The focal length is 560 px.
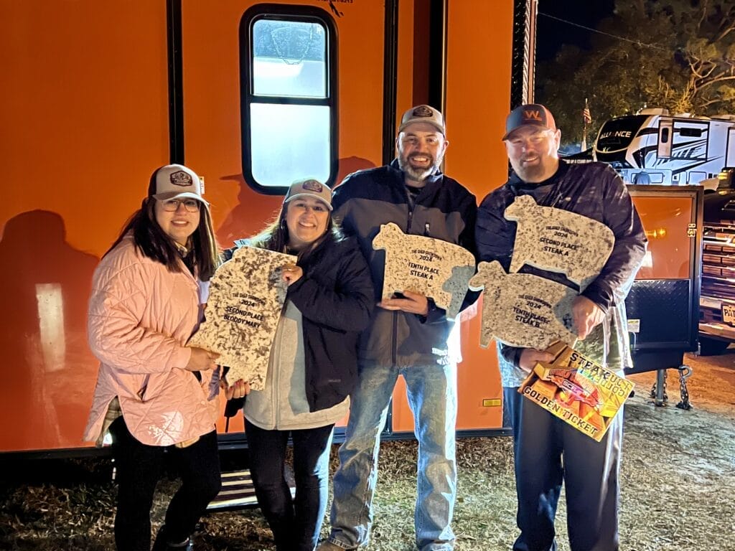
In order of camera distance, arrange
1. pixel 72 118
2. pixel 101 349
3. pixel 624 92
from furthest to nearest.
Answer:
pixel 624 92
pixel 72 118
pixel 101 349

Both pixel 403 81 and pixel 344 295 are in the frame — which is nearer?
pixel 344 295

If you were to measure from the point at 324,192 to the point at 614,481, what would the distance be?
176cm

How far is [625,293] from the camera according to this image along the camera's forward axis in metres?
2.34

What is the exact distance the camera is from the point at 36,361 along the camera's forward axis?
3.28 meters

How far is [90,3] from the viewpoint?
3.12 meters

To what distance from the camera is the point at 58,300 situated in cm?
326

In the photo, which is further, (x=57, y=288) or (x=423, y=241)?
(x=57, y=288)

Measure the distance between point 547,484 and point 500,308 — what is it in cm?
83

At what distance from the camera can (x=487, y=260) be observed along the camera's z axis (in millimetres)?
2568

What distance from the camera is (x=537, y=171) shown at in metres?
2.43

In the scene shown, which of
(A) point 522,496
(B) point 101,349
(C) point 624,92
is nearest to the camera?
(B) point 101,349

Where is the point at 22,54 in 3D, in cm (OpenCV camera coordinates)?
(-189, -121, 308)

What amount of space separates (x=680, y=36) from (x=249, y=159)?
1852 cm

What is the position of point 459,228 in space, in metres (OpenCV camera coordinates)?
(0.44, -0.23, 2.69)

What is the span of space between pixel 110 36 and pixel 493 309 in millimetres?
2587

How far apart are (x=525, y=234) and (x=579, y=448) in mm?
939

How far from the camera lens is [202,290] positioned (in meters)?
2.41

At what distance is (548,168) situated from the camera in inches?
95.7

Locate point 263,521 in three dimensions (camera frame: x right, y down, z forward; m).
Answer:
(-0.59, 1.39, 3.17)

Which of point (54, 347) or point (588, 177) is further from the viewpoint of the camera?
point (54, 347)

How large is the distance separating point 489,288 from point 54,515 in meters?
2.75

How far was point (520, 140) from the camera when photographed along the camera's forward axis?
2434 mm
